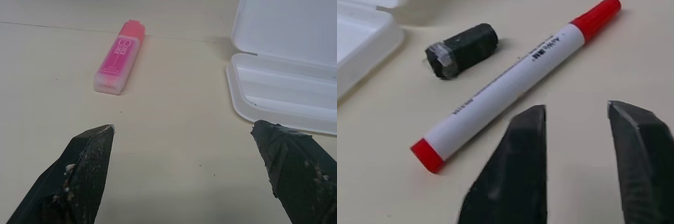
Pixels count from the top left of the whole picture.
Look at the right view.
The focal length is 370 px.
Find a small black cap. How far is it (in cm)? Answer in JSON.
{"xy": [460, 51], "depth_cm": 19.8}
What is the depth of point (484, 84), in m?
0.202
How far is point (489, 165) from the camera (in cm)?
7.3
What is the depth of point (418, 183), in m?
0.162
